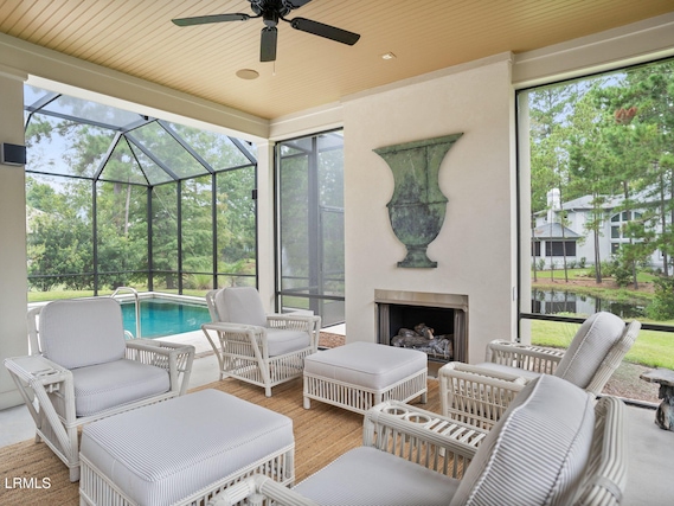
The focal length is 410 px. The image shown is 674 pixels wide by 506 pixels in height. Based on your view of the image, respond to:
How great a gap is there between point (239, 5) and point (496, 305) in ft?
10.5

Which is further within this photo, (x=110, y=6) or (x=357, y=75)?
(x=357, y=75)

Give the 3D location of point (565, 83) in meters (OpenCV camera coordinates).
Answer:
(2.03, -1.50, 3.64)

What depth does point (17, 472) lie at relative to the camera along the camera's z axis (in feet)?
7.60

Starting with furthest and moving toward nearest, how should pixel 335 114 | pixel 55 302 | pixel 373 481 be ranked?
pixel 335 114 → pixel 55 302 → pixel 373 481

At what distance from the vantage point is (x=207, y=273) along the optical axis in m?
7.95

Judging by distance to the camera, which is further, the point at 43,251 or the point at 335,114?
the point at 43,251

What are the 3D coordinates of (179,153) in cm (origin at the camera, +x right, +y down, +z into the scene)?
(-297, -187, 772)

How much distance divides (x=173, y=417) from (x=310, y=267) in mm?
3554

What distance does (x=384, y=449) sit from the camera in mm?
1679

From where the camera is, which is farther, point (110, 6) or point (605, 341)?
point (110, 6)

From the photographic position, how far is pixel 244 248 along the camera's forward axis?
6.94 metres

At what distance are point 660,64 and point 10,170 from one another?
5.26 m

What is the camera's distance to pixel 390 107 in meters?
4.41

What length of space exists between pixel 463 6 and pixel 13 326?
4.28 m

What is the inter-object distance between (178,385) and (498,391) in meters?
2.12

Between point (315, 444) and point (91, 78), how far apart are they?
150 inches

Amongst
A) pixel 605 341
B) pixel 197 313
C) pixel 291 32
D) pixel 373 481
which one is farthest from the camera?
pixel 197 313

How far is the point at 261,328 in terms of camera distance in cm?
348

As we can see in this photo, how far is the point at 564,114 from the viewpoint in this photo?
12.0ft

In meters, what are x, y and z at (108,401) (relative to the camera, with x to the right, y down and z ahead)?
(-1.37, 0.89, 2.46)

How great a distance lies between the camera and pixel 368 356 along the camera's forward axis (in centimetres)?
317

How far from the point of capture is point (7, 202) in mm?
3293
